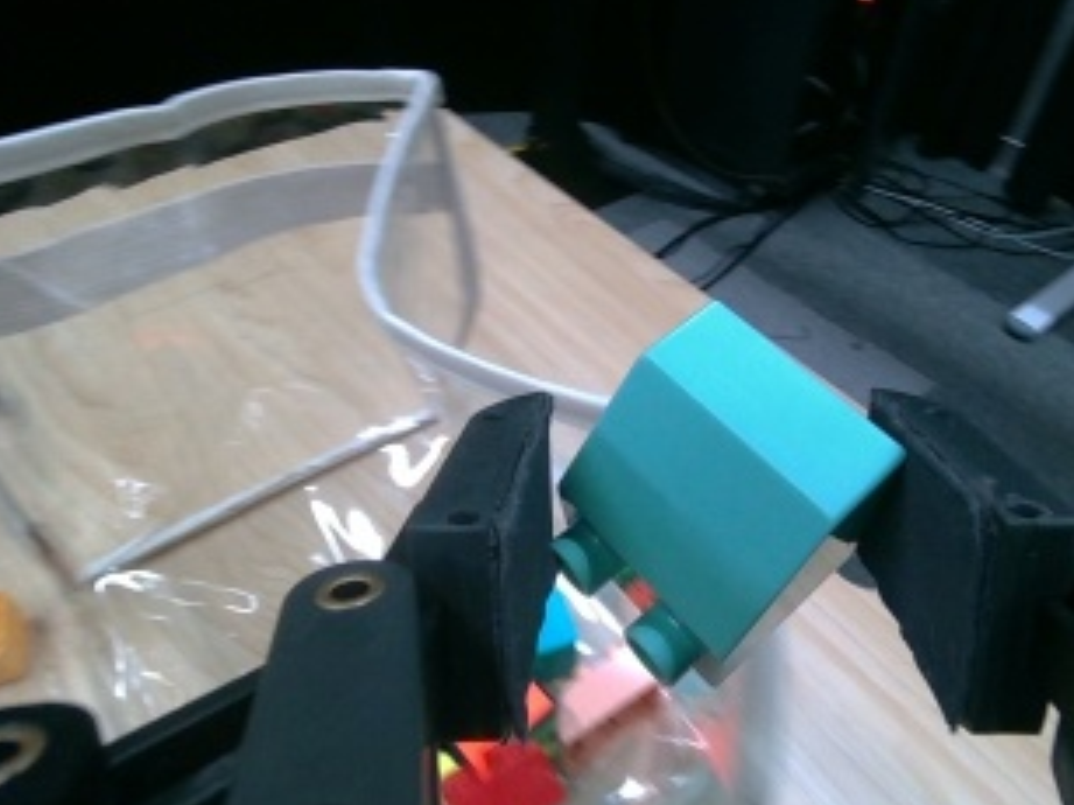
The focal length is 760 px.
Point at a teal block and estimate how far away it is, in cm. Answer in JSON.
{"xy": [722, 477], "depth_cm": 8.5}
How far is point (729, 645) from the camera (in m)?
0.086
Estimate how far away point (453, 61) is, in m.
1.441
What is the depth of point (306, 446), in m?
0.406
